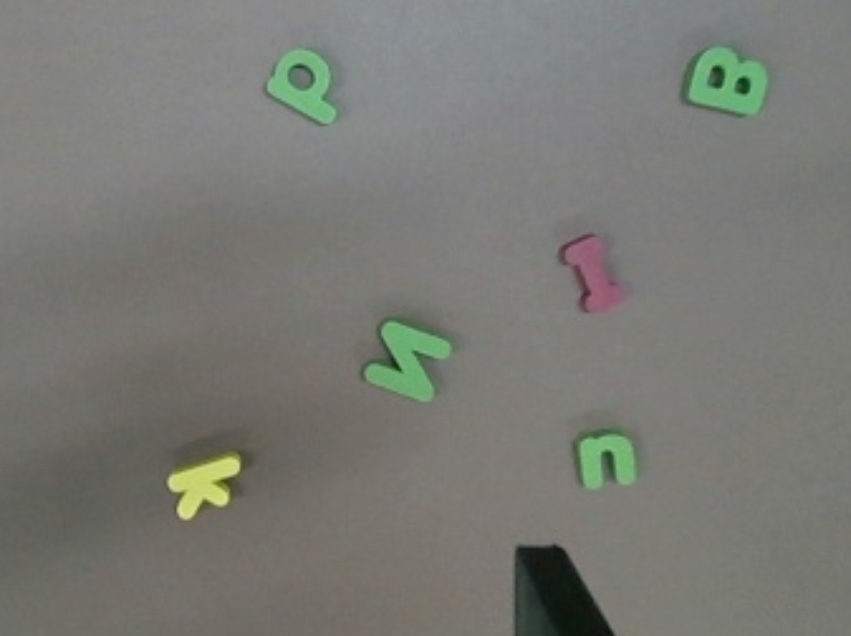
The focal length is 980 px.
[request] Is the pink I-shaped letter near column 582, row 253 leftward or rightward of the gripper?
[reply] right
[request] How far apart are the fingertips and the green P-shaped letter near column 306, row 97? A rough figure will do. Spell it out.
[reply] twenty-eight centimetres
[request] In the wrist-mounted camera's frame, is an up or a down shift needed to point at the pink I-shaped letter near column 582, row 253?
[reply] up
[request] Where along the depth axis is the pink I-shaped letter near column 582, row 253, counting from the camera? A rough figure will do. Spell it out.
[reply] forty-two centimetres
